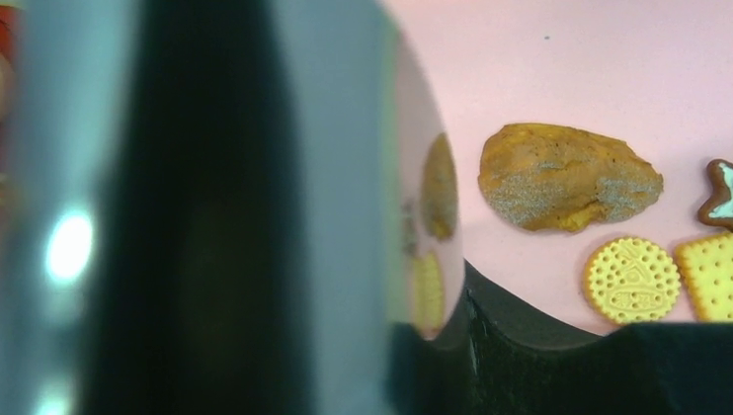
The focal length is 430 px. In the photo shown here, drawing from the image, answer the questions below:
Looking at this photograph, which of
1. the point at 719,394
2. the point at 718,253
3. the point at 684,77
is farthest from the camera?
the point at 684,77

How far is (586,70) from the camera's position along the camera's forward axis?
0.250 m

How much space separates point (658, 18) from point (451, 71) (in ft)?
0.412

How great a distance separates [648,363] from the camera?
0.031m

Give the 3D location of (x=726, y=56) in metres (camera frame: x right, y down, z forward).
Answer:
(0.209, -0.087, 0.237)

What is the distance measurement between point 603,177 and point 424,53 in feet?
0.422

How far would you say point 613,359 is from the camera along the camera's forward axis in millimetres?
32

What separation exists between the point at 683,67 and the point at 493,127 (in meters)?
0.115

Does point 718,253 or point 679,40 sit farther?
point 679,40

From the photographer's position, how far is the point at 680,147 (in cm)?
23.6

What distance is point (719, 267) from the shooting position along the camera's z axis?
21.8cm

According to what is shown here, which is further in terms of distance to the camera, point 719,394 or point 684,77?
point 684,77

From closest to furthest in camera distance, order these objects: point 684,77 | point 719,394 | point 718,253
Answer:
point 719,394, point 718,253, point 684,77

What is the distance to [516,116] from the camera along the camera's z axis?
254mm

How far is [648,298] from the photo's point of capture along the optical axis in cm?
22.0

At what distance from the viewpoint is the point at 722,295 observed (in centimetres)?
21.5

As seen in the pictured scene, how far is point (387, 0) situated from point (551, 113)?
0.127 meters

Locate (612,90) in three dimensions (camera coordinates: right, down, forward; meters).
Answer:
(0.146, -0.069, 0.246)

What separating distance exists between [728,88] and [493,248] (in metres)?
0.163

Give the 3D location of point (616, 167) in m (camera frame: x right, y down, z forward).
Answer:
(0.134, -0.021, 0.224)

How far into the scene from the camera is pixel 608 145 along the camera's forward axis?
0.752 ft

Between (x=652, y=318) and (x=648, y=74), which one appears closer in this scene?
(x=652, y=318)

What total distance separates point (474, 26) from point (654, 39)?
106 mm
